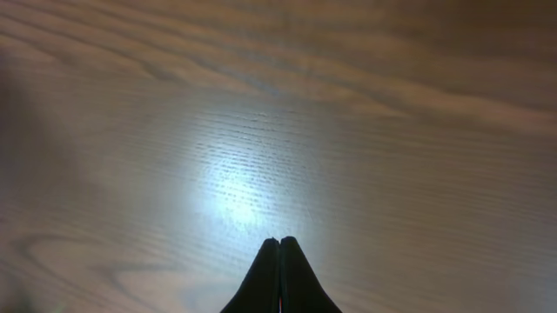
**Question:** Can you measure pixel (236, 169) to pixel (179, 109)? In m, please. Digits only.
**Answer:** 0.067

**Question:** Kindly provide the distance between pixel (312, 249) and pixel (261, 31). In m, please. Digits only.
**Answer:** 0.180

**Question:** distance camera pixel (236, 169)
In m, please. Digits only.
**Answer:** 0.235

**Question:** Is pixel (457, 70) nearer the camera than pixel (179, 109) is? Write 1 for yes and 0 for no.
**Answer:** 1

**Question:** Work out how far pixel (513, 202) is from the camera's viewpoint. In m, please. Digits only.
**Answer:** 0.197

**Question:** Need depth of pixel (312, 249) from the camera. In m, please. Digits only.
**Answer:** 0.244

